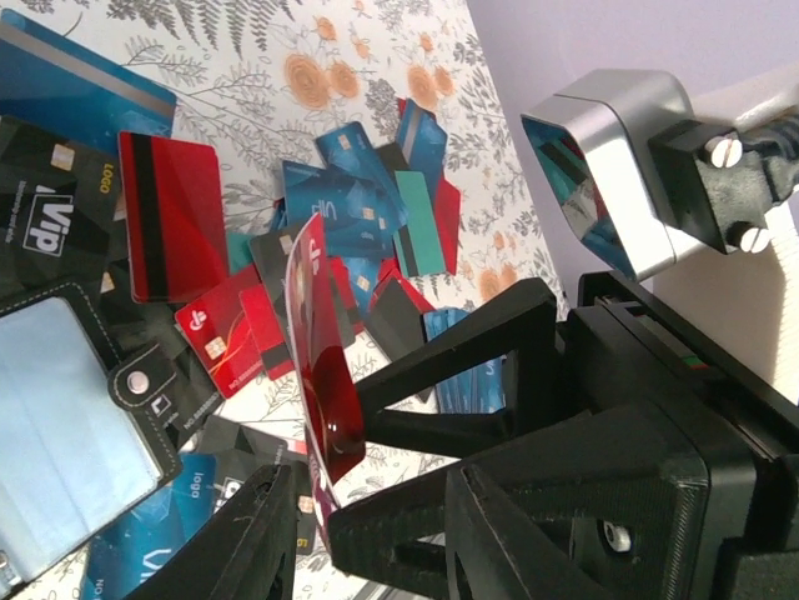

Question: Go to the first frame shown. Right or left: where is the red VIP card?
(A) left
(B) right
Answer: (A)

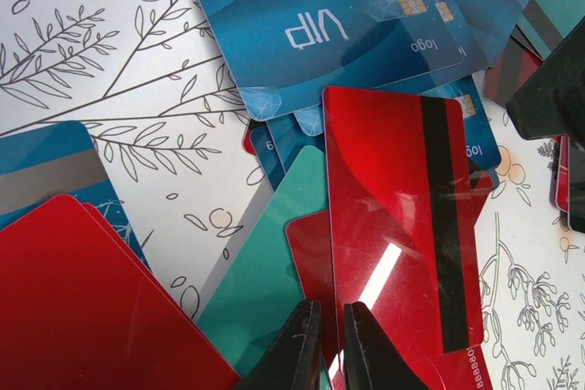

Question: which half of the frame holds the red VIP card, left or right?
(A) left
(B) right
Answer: (B)

